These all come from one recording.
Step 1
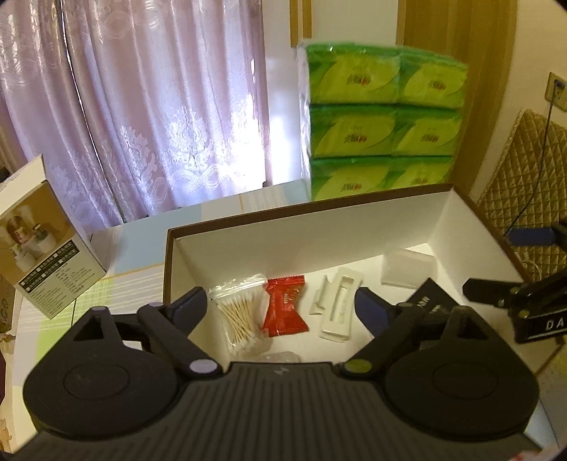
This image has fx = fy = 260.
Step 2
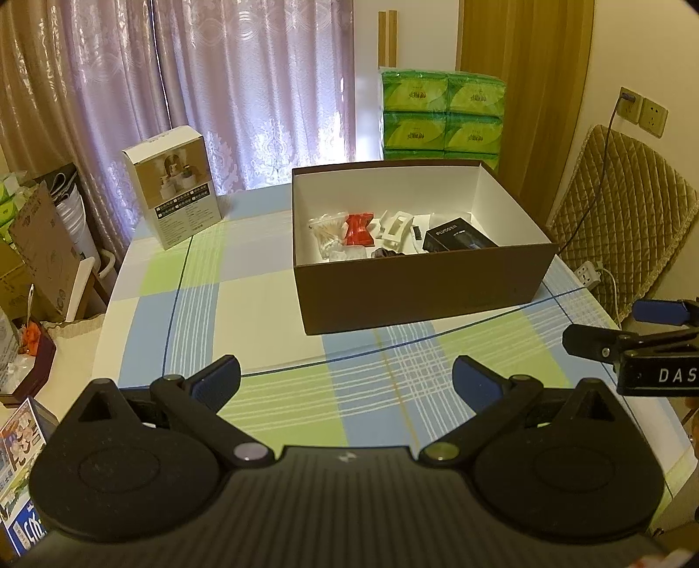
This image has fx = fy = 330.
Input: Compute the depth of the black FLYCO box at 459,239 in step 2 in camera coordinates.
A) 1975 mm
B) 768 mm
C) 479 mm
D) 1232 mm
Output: C
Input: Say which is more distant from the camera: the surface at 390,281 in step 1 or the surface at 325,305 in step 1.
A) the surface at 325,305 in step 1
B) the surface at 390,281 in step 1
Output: B
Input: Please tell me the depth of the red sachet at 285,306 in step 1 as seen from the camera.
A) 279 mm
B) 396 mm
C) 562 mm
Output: A
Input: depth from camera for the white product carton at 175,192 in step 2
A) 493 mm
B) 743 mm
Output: A
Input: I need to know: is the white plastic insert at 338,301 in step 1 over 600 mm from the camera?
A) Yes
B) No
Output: B
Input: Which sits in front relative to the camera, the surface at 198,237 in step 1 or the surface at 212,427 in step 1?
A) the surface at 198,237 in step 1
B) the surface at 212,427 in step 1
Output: B
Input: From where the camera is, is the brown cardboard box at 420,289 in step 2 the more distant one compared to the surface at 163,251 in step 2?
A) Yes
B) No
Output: B
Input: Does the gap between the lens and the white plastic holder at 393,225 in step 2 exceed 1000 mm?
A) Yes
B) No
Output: B
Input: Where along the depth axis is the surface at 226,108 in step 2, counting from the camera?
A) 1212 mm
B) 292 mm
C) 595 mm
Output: A
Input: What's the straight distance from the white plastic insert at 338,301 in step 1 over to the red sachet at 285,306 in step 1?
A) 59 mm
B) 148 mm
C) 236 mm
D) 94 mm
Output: A
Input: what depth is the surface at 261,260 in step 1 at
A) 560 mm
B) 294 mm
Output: B
